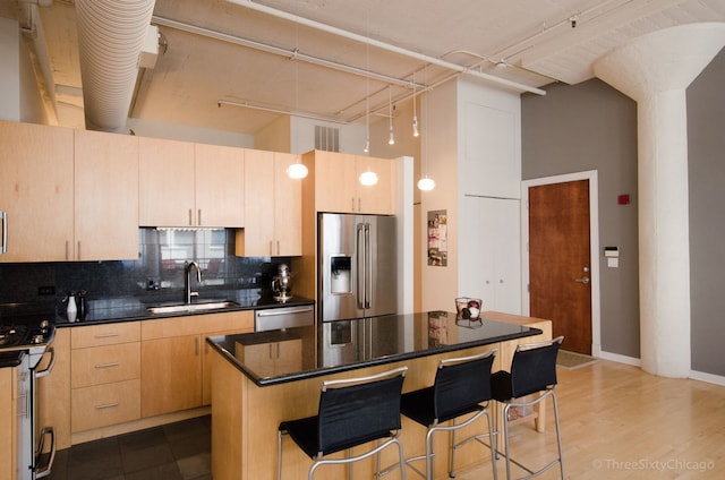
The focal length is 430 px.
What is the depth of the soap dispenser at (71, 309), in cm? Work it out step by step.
Edge pixels: (72, 292), (71, 322)
Real span ≈ 23.2 cm
Span in pixels = √((72 − 71)² + (322 − 292)²) = 30 px
Depth = focal length × real span ÷ span in pixels = 430 × 23.2 ÷ 30 = 332.5 cm
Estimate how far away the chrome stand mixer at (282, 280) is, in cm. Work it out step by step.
Edge pixels: (281, 263), (281, 302)
Real span ≈ 38.9 cm
Span in pixels = 302 − 263 = 39 px
Depth = focal length × real span ÷ span in pixels = 430 × 38.9 ÷ 39 = 428.9 cm
